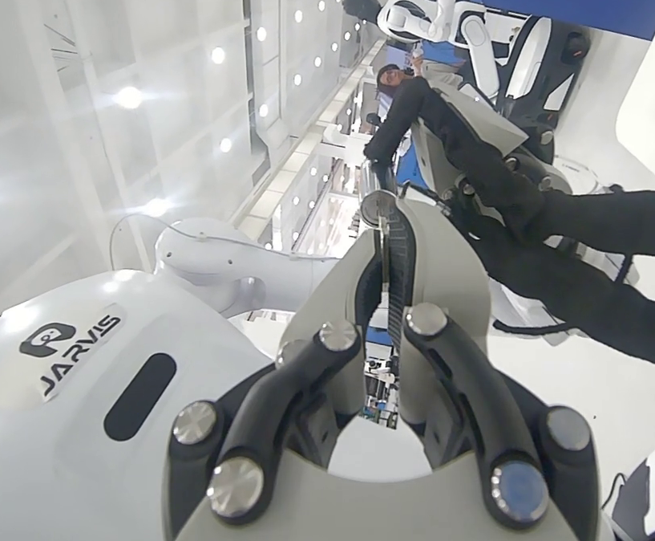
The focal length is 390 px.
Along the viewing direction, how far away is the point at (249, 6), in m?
4.680 metres.

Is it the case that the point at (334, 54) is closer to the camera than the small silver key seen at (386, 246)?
No.

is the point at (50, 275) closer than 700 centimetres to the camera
Yes.

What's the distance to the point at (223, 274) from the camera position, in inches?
19.7 inches.

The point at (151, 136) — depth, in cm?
394.1 centimetres.

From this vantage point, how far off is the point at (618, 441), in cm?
118.3 centimetres.

